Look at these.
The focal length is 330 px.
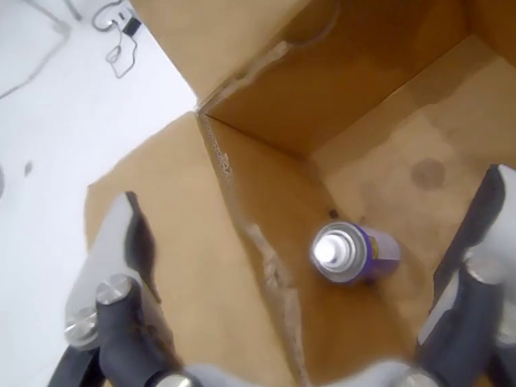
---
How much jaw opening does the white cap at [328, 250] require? Approx. 2.6 cm.
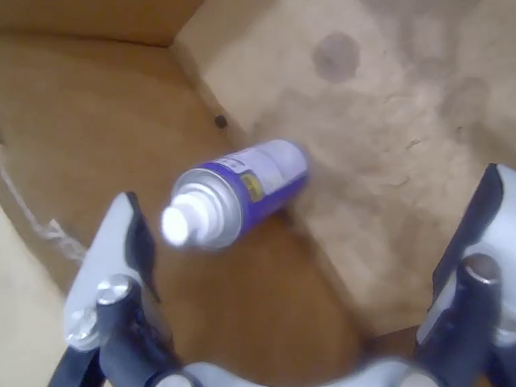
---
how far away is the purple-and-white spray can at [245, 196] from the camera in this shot Approx. 16.8 cm.
